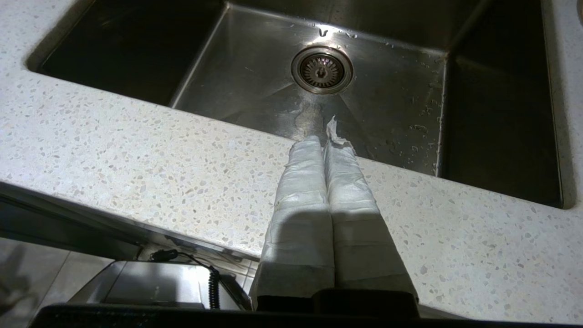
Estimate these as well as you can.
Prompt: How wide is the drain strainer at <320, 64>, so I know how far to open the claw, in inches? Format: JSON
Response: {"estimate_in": 4.6}

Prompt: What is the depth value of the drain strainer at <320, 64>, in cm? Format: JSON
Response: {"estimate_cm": 58.3}

